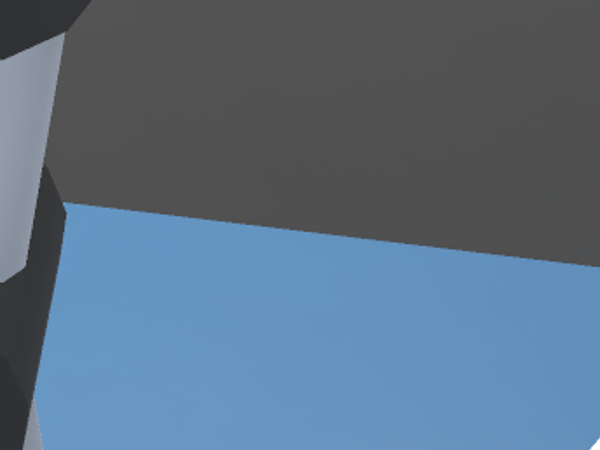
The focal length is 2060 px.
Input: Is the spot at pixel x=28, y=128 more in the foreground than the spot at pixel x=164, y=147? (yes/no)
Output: yes
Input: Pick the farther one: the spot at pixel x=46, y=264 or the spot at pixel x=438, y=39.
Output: the spot at pixel x=438, y=39
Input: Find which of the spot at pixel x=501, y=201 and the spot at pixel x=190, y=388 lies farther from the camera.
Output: the spot at pixel x=501, y=201
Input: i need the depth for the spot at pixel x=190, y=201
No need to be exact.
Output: 107 cm
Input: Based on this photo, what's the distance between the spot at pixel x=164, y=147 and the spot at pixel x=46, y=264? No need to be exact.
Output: 40 cm
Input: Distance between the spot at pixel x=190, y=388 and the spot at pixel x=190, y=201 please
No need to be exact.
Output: 25 cm
